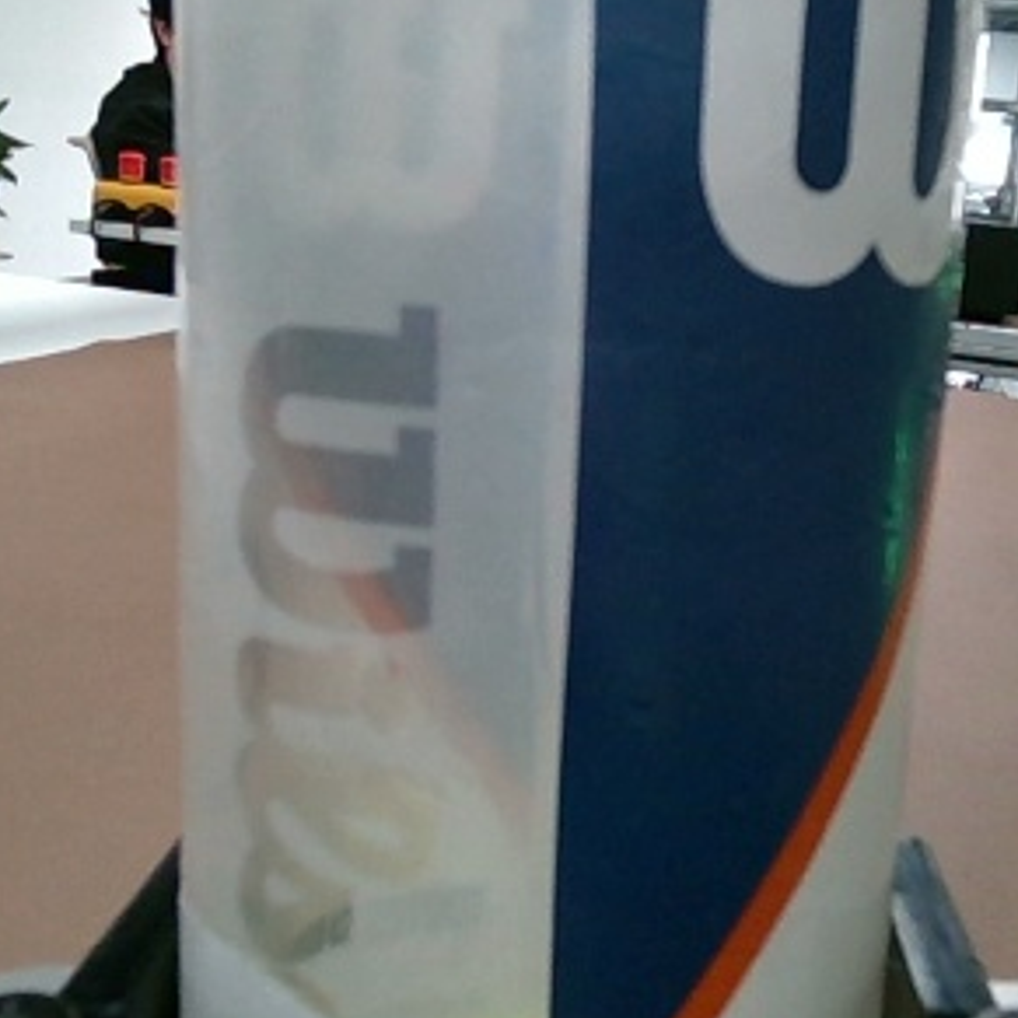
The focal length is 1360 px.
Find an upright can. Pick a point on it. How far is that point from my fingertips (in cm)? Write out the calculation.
Where the fingertips would meet: at (555, 940), depth ≈ 16.4 cm
Upright can: at (564, 414), depth ≈ 8.7 cm
Forward = object depth - fingertip depth = 8.7 - 16.4 = -7.7 cm
Right of the fingertips ≈ 0.5 cm
Down from the fingertips ≈ -6.3 cm
Total distance = sqrt(forward^2 + right^2 + down^2) = sqrt((-7.7)^2 + 0.5^2 + (-6.3)^2) = 10.0 cm
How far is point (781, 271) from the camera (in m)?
0.090
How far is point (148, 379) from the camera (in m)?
0.857
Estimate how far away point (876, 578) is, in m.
0.100
